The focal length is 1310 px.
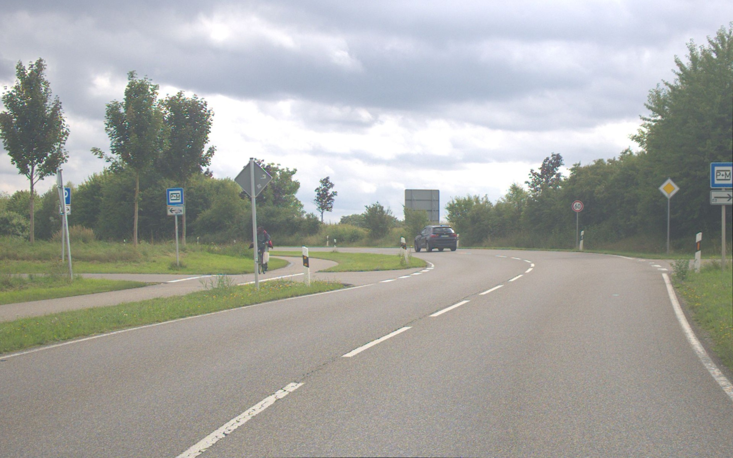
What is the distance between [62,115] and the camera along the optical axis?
52155 mm

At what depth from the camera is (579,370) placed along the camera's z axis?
12.6 m

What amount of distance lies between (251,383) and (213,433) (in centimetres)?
259

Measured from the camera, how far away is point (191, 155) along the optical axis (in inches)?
2221

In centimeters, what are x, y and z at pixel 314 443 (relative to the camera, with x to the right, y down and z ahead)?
(-33, 142, 855)

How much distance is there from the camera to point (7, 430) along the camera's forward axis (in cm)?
896

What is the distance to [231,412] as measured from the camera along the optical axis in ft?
32.2

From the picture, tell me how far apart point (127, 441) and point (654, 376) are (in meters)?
5.57

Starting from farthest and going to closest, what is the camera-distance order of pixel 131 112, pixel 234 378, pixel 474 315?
pixel 131 112, pixel 474 315, pixel 234 378

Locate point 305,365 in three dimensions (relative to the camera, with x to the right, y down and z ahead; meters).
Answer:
(-0.58, 1.37, 12.80)

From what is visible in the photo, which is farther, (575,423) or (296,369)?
(296,369)

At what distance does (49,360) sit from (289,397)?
149 inches

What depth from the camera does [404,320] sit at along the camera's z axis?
1878cm

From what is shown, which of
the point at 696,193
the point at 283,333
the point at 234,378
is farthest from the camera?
the point at 696,193

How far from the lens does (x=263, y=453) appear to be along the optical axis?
26.8 ft

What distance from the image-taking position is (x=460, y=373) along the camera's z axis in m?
12.3

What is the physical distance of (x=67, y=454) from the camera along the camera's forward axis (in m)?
8.13

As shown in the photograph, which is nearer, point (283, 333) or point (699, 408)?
point (699, 408)

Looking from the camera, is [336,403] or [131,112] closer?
[336,403]

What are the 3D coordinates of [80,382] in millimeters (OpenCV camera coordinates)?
(-2502, 1391, 11557)

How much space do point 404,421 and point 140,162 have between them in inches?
1620

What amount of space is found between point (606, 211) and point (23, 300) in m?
52.4

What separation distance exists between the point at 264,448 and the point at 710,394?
172 inches
